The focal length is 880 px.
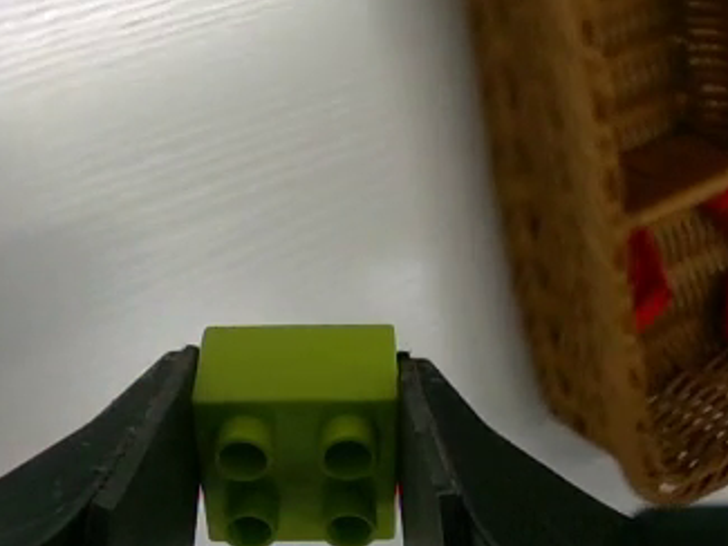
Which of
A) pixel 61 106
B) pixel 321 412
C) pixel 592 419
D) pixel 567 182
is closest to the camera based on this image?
pixel 321 412

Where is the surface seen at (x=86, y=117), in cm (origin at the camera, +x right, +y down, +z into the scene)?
(-8.6, -4.8, 26.7)

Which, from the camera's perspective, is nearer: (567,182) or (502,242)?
(567,182)

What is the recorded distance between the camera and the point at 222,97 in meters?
0.287

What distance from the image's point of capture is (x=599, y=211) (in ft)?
0.973

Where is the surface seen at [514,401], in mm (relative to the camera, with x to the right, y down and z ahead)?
(64, 55, 379)

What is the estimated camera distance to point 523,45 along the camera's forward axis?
30.3cm

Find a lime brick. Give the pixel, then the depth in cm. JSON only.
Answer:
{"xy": [296, 430], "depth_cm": 13.3}

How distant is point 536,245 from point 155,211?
0.146m

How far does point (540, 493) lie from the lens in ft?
0.283

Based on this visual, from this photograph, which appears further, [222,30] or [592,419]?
[592,419]

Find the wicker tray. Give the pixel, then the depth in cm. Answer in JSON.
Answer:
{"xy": [511, 61], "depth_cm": 31.3}

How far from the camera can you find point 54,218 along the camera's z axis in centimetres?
26.9

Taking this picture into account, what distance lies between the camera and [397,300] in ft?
1.109

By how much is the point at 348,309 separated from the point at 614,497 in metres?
0.184

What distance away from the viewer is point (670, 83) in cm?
37.5

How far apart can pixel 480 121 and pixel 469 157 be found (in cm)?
1.4

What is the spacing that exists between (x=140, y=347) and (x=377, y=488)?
17.1 centimetres

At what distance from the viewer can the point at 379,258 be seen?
13.01 inches
